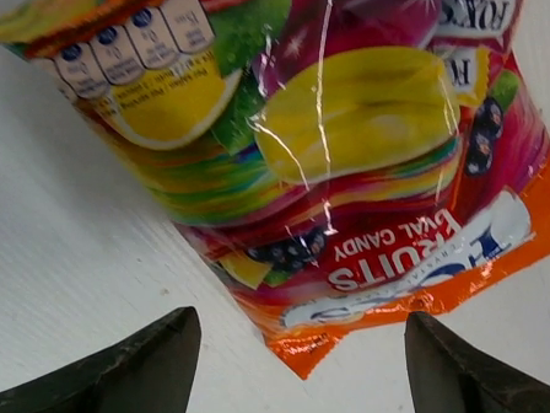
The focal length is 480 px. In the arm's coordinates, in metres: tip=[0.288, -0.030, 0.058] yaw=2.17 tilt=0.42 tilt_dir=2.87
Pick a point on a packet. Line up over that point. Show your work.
Packet: pixel (335, 132)
Spot straight below the gripper: (292, 304)
Offset right in the picture ≈ 0.011 m
Offset up in the picture ≈ 0.059 m
Picture right, in the arm's axes = (cos(yaw), sin(yaw)) = (cos(2.17), sin(2.17)) = (-0.564, 0.826)
Picture up, in the arm's axes = (-sin(yaw), cos(yaw)) = (-0.826, -0.564)
Move = offset right * picture right + offset up * picture up = 0.011 * (-0.564, 0.826) + 0.059 * (-0.826, -0.564) = (-0.055, -0.024) m
Goal = tip + move = (0.288, -0.030) + (-0.055, -0.024) = (0.233, -0.054) m
Distance to move = sqrt((-0.055)^2 + (-0.024)^2) = 0.060 m
Lined up before the move (within 0.02 m)? 0.060 >= 0.02, so no
